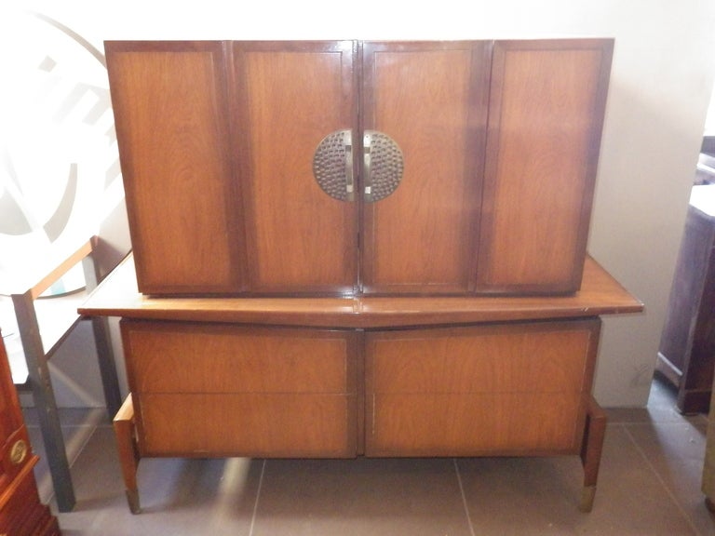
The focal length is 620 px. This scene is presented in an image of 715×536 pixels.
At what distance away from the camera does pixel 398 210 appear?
163cm

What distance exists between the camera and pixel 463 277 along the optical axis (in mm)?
1708

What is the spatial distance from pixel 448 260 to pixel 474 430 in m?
0.54

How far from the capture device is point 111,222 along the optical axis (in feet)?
7.06

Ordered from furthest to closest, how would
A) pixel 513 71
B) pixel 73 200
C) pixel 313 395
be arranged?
pixel 73 200 → pixel 313 395 → pixel 513 71

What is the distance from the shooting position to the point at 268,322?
5.50 ft

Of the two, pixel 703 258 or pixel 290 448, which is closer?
pixel 290 448

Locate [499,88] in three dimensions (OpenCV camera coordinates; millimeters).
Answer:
(343, -433, 1497)

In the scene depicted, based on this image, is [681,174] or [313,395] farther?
[681,174]

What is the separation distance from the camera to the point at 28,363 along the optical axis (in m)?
1.73

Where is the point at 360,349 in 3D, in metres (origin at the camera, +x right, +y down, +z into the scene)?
(0.01, 0.23, 1.72)

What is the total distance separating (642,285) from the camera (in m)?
2.29

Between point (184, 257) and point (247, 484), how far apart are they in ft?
2.79

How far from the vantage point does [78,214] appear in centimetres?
214

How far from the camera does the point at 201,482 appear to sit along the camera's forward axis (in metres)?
2.08

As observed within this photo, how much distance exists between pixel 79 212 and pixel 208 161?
807mm

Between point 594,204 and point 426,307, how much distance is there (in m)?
0.88

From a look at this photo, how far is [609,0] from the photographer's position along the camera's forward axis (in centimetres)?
192

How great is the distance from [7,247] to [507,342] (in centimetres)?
171

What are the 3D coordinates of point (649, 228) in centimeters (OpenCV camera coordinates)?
(104, -14, 221)

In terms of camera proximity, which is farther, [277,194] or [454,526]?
[454,526]

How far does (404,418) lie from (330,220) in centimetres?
63

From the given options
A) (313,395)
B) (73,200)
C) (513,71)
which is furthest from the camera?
(73,200)
